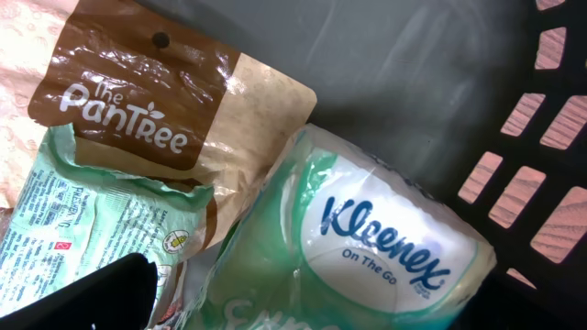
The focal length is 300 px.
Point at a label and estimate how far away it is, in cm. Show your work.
Pixel: (390, 258)
Edge pixels: (346, 297), (409, 202)
Apparent size = √((409 − 346)² + (297 − 202)²) = 114 px
Physical size ≈ 2.6 cm
Distance from the camera = focal length × physical size ÷ apparent size = 300 × 2.6 ÷ 114 = 6.8 cm
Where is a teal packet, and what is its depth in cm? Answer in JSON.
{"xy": [94, 214], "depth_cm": 12.4}
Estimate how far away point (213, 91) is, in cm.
14.6
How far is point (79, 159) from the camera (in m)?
0.122
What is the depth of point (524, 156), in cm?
12.3
